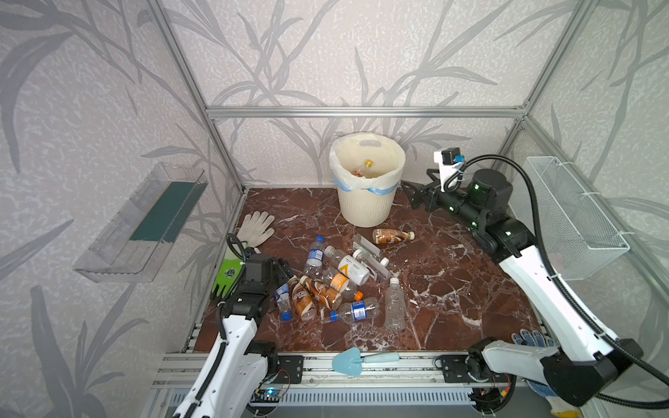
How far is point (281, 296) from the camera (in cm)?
84.8
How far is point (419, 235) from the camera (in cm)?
106.4
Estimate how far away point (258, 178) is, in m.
1.255
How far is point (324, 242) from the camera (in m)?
1.027
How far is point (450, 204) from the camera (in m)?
0.566
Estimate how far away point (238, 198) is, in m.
1.267
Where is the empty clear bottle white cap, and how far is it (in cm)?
(394, 293), 89.2 cm
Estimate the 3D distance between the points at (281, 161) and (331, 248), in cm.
48.6
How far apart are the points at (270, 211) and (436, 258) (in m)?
0.735
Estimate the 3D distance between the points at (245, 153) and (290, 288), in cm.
62.8
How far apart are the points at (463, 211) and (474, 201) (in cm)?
4.8
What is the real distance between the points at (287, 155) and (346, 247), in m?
0.486
